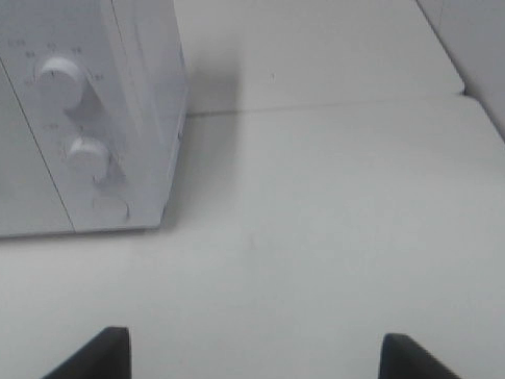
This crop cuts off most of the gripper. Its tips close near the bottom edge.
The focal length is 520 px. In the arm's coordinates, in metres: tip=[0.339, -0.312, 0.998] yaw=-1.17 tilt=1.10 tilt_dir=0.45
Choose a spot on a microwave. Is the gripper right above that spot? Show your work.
Microwave: at (52, 116)
Where the gripper would land: below the picture
Offset right in the picture ≈ -0.191 m
Offset up in the picture ≈ 0.329 m
Picture right, in the arm's axes = (cos(yaw), sin(yaw)) = (cos(-1.17), sin(-1.17)) = (0.390, -0.921)
Picture up, in the arm's axes = (-sin(yaw), cos(yaw)) = (0.921, 0.390)
Move = offset right × picture right + offset up × picture up = -0.191 × (0.390, -0.921) + 0.329 × (0.921, 0.390) = (0.229, 0.304) m
Goal = tip + move = (0.339, -0.312) + (0.229, 0.304) = (0.568, -0.008) m
Distance to move = √(0.229² + 0.304²) = 0.381 m
Lined up (within 0.02 m)? 0.381 ≥ 0.02, so no
